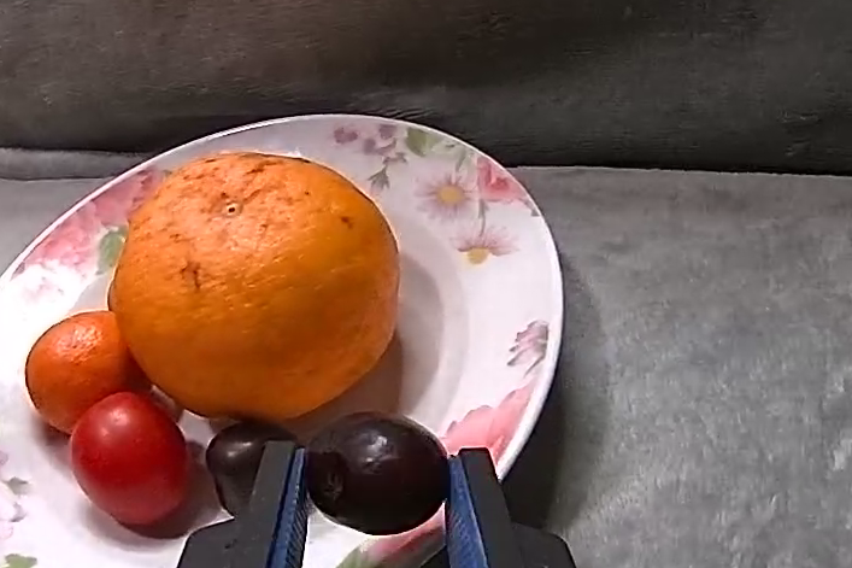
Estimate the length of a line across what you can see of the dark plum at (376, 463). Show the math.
Real span ≈ 2.0 cm
Endpoints: (376, 415), (376, 533)
Span in the image = 533 − 415 = 118 px
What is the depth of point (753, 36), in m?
0.195
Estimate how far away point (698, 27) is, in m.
0.201
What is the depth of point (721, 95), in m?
0.211
